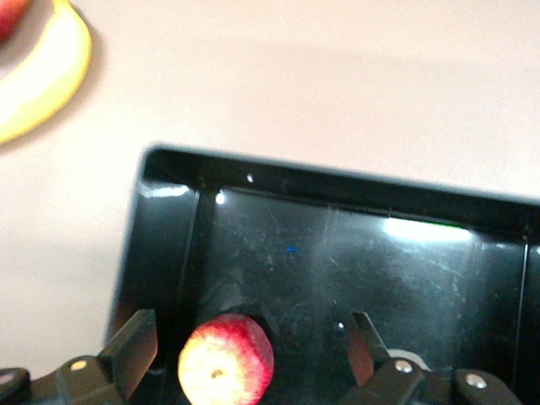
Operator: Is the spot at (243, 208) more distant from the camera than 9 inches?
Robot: yes
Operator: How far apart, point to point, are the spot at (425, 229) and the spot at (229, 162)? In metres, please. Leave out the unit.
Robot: 0.185
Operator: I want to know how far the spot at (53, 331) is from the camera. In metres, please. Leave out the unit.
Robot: 0.310
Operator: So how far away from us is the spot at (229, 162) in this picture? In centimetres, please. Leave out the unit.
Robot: 22.2
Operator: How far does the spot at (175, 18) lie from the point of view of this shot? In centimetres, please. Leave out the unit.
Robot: 33.1
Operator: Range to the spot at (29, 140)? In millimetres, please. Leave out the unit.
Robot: 332
